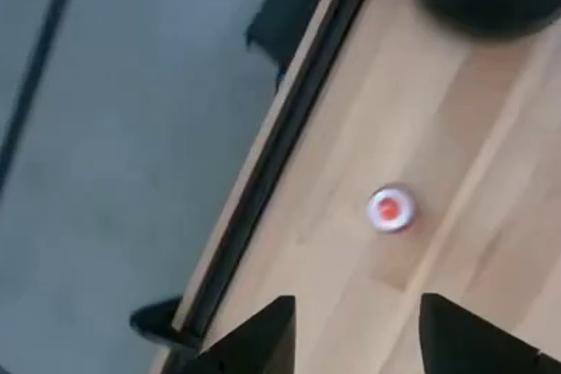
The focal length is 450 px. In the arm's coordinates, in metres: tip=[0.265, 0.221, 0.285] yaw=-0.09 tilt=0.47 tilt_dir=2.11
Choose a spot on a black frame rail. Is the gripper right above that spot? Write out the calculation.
Black frame rail: pixel (276, 161)
Going straight down, the gripper lands at: (432, 266)
Gap right in the picture ~ -0.139 m
Gap up in the picture ~ 0.096 m
Picture right, in the arm's axes = (cos(yaw), sin(yaw)) = (cos(-0.09), sin(-0.09)) = (0.996, -0.090)
Picture up, in the arm's axes = (-sin(yaw), cos(yaw)) = (0.090, 0.996)
Move = gap right * picture right + gap up * picture up = -0.139 * (0.996, -0.090) + 0.096 * (0.090, 0.996) = (-0.130, 0.108) m
Goal = tip + move = (0.265, 0.221) + (-0.130, 0.108) = (0.135, 0.329) m
Distance to move = sqrt((-0.130)**2 + 0.108**2) = 0.169 m
Lined up (within 0.02 m)? 0.169 >= 0.02, so no
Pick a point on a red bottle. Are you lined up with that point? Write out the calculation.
Red bottle: pixel (391, 209)
Going straight down, the gripper lands at: (432, 266)
Gap right in the picture ~ -0.035 m
Gap up in the picture ~ 0.050 m
Picture right, in the arm's axes = (cos(yaw), sin(yaw)) = (cos(-0.09), sin(-0.09)) = (0.996, -0.090)
Picture up, in the arm's axes = (-sin(yaw), cos(yaw)) = (0.090, 0.996)
Move = gap right * picture right + gap up * picture up = -0.035 * (0.996, -0.090) + 0.050 * (0.090, 0.996) = (-0.030, 0.053) m
Goal = tip + move = (0.265, 0.221) + (-0.030, 0.053) = (0.235, 0.274) m
Distance to move = sqrt((-0.030)**2 + 0.053**2) = 0.061 m
Lined up (within 0.02 m)? 0.061 >= 0.02, so no
